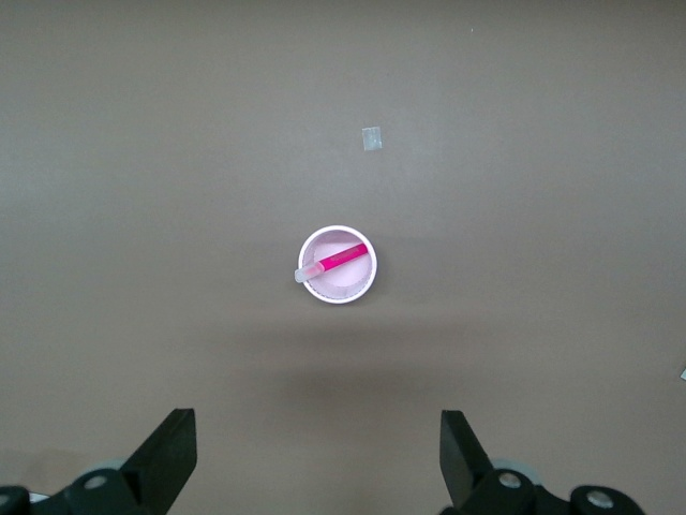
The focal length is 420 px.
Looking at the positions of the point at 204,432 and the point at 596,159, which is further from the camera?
the point at 204,432

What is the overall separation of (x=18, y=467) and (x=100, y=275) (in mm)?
324

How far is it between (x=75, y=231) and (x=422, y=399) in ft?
1.790

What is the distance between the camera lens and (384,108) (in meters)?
0.551

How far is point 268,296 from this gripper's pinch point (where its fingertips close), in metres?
0.429

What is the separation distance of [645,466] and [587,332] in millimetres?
213

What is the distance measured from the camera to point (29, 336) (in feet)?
1.968

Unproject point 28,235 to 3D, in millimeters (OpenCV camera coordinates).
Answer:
(-452, -38, 585)

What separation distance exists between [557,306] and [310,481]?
432 mm

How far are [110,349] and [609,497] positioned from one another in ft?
2.125

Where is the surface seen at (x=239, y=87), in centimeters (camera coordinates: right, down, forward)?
(-14.3, -23.5, 55.5)

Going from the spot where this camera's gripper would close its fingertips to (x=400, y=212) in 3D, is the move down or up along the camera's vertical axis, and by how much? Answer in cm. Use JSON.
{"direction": "up", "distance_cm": 12.9}

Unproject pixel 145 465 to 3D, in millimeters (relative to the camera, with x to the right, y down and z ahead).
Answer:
(-56, 56, 115)

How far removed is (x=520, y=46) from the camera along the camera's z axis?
537 mm

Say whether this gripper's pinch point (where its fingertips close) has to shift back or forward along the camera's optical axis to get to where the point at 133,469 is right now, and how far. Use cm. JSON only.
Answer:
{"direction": "back", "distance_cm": 5.0}

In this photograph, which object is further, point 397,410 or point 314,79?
point 397,410

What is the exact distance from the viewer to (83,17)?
0.554 metres

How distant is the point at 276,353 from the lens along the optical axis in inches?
23.18

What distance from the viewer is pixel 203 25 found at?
0.549m

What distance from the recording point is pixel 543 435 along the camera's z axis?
0.585 m

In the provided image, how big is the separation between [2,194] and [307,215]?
432 millimetres

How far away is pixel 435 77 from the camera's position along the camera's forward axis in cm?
54.5

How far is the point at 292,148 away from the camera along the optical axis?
1.839ft

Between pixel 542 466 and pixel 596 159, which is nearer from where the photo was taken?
pixel 596 159

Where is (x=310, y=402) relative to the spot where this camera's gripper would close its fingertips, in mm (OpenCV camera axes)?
(-41, 139, 429)
